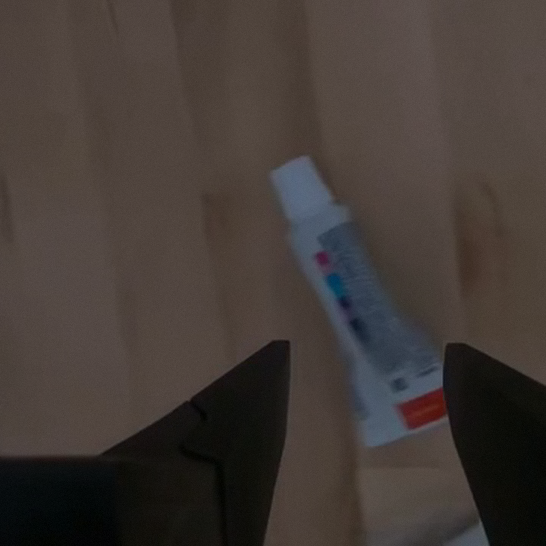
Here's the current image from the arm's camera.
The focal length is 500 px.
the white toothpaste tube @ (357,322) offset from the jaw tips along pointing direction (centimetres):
5.4
